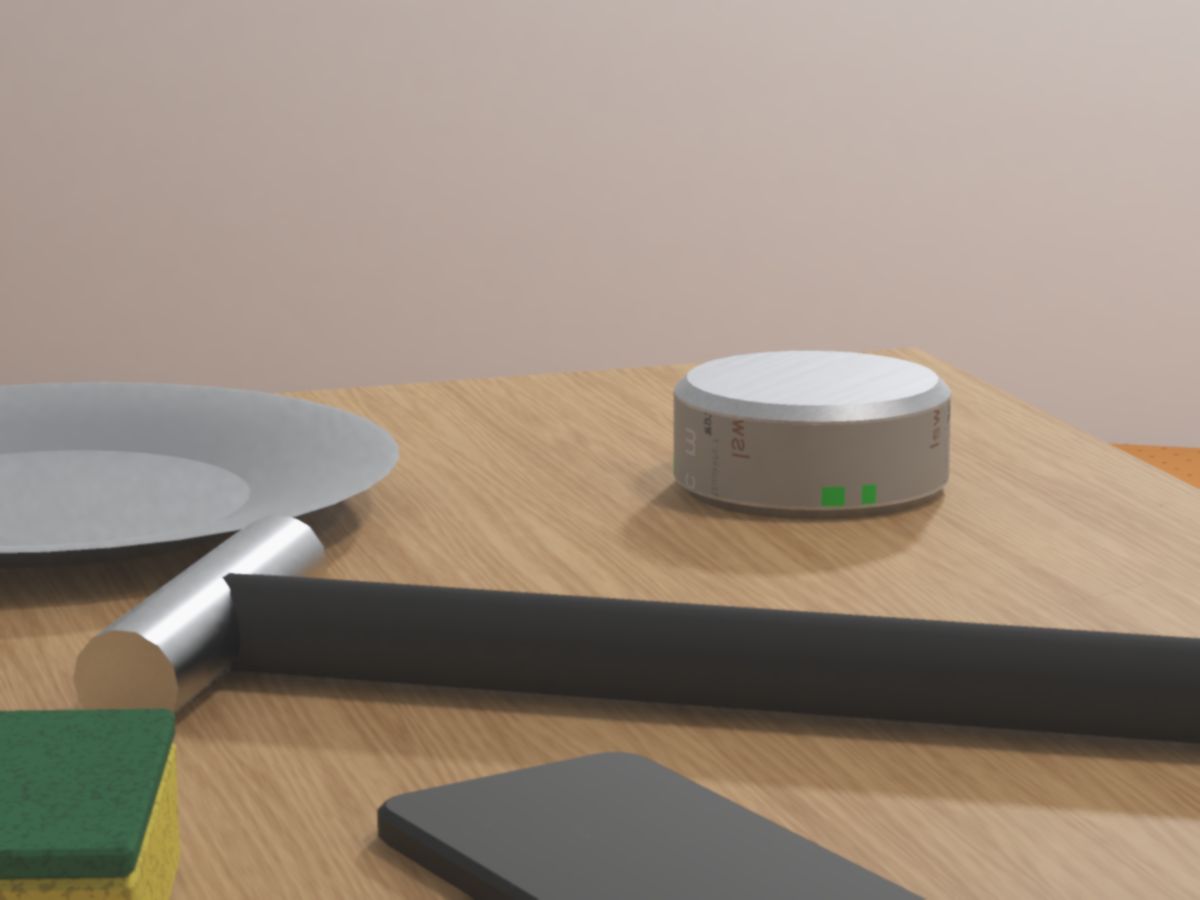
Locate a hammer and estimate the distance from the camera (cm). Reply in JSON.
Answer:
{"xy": [625, 650], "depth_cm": 81.4}

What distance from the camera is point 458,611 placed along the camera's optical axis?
0.826 meters

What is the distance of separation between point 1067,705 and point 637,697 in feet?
0.347

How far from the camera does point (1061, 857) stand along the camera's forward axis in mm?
722

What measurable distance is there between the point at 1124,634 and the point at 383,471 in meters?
0.274

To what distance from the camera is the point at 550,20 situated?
4.064 m

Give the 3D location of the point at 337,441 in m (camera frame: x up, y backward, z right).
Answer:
(0.003, -1.040, -0.082)

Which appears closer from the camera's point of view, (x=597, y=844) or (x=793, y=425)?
(x=597, y=844)

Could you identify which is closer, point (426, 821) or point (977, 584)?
point (426, 821)

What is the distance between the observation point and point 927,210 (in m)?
4.013

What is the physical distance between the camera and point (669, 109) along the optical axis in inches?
159.69

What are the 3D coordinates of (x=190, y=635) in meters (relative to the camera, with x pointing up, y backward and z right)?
(-0.045, -0.812, -0.099)

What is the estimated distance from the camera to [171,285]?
4.258 metres

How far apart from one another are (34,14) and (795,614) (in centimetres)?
353.5

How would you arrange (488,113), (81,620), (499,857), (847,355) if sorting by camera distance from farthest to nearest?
(488,113), (847,355), (81,620), (499,857)

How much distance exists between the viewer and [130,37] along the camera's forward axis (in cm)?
419.3

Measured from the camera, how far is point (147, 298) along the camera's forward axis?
14.007 feet

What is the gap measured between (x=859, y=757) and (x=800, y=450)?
0.215 metres
